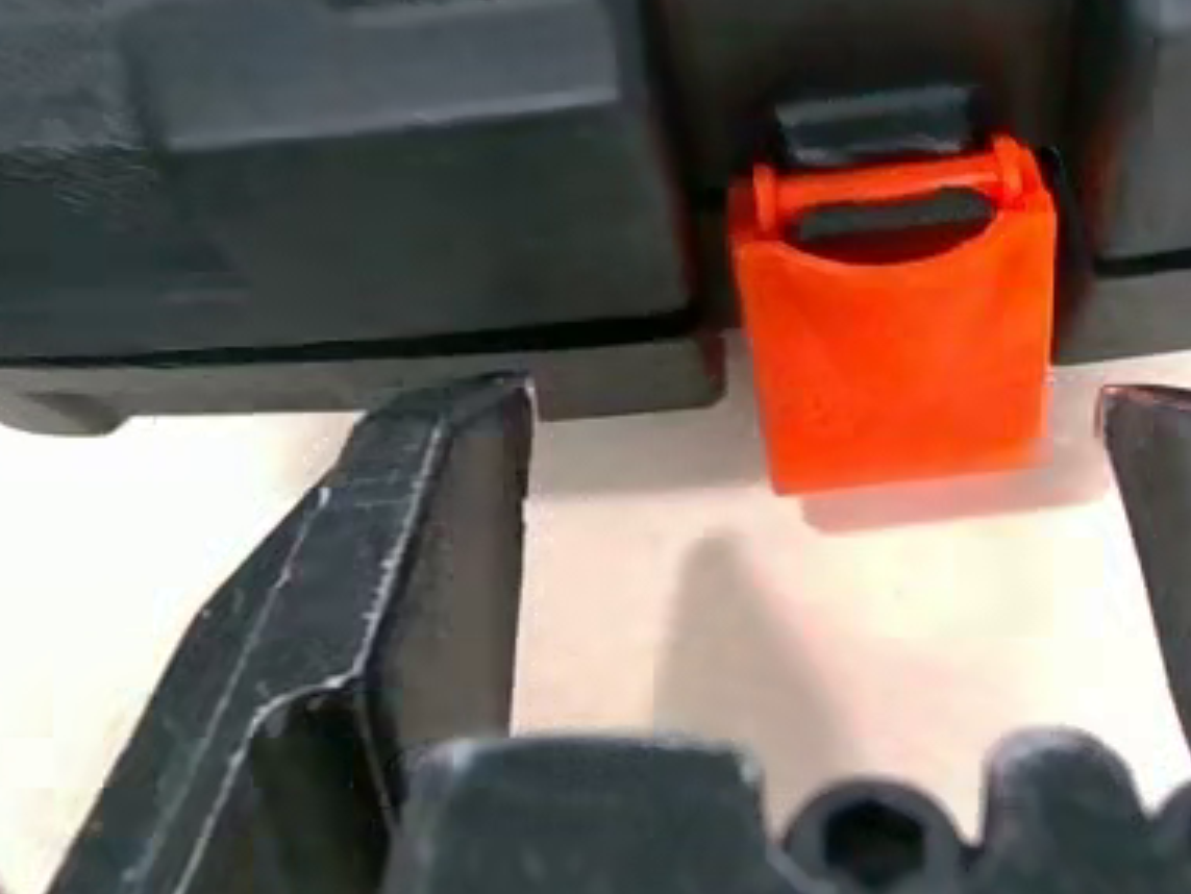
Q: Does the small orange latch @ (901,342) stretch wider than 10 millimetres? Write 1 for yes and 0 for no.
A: 1
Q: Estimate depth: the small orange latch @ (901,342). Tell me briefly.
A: The distance between the lens and the small orange latch @ (901,342) is 10 centimetres.
